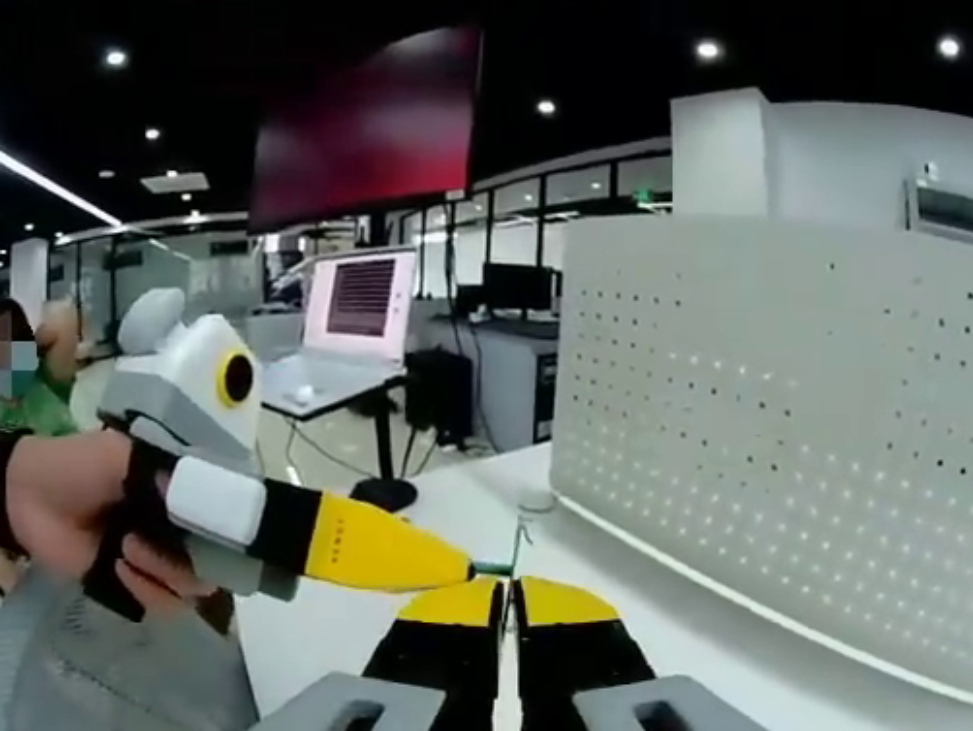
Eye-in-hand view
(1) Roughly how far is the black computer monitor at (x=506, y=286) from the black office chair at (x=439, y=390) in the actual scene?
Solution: approximately 90.6 cm
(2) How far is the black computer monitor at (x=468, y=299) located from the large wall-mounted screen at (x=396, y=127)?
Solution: approximately 235.3 cm
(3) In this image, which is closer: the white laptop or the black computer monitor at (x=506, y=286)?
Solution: the white laptop
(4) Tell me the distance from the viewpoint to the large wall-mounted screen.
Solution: approximately 57.1 cm
